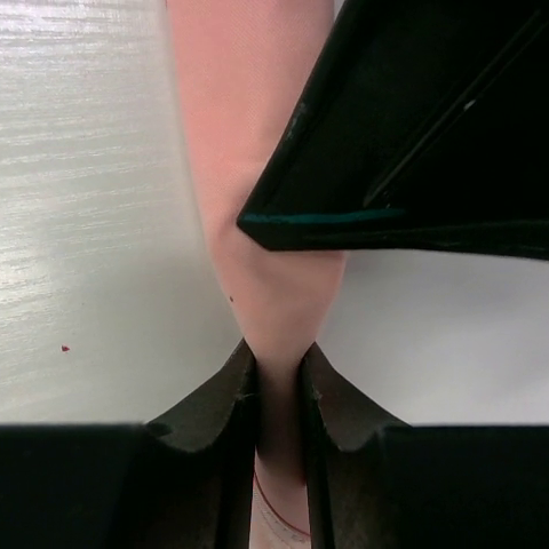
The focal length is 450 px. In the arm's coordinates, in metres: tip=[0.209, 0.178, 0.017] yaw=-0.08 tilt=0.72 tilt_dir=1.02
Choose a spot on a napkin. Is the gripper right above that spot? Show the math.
Napkin: pixel (239, 136)
Going straight down, the gripper lands at: (266, 327)
Offset right in the image ≈ -0.012 m
Offset up in the image ≈ 0.063 m
Image right, in the arm's axes = (cos(yaw), sin(yaw)) = (cos(-0.08), sin(-0.08)) = (0.997, -0.080)
Image up, in the arm's axes = (-sin(yaw), cos(yaw)) = (0.080, 0.997)
Move = offset right × image right + offset up × image up = -0.012 × (0.997, -0.080) + 0.063 × (0.080, 0.997) = (-0.007, 0.064) m
Target = tip + move = (0.209, 0.178) + (-0.007, 0.064) = (0.202, 0.242) m
Distance to move = √((-0.007)² + 0.064²) = 0.064 m
Lined up (within 0.02 m)? 0.064 ≥ 0.02, so no
